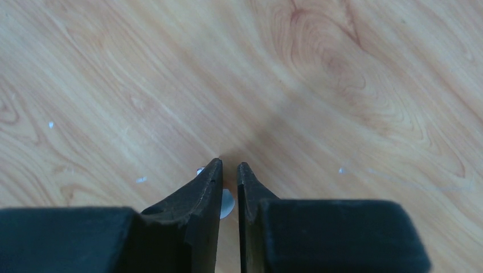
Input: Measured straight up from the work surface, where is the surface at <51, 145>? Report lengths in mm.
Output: roughly 0 mm
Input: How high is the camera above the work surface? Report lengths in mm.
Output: roughly 152 mm
